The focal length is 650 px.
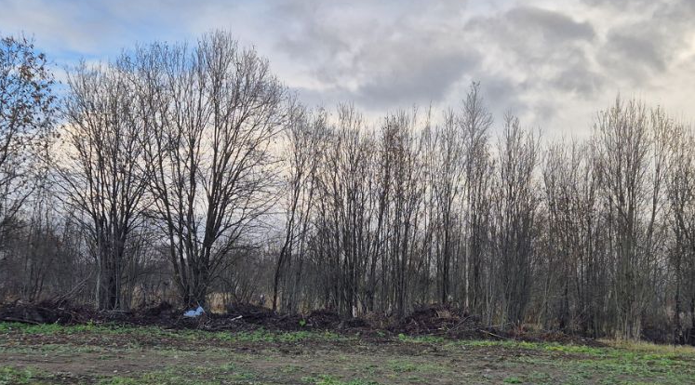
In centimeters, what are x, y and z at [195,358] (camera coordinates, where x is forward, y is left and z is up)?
(1342, 294, -323)

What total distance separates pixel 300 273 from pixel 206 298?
23.2ft

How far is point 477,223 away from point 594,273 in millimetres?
5796

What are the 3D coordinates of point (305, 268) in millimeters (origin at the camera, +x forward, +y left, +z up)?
(33469, 2038, -3756)

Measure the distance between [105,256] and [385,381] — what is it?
20392 millimetres

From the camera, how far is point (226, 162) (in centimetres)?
2758

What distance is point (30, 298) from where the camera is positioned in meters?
25.2

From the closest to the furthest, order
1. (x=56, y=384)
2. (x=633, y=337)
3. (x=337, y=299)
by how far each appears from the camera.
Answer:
(x=56, y=384) < (x=633, y=337) < (x=337, y=299)

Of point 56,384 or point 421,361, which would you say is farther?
point 421,361

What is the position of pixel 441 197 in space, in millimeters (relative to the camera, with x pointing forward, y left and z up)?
(31329, -4556, -232)

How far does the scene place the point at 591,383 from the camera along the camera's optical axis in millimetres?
11873

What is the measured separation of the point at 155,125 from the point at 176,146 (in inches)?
49.3

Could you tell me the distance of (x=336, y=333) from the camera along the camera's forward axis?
21.5 m

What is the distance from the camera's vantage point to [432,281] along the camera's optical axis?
32.1 m

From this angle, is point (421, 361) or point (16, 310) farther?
point (16, 310)

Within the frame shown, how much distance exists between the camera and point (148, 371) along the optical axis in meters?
11.0

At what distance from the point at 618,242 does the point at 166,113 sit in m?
19.2

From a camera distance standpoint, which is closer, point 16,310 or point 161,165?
point 16,310

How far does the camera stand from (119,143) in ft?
91.6

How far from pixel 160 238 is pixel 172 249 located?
1.54m

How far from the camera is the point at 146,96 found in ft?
89.9

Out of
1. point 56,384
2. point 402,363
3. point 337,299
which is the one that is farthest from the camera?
point 337,299

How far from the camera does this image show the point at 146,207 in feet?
92.0
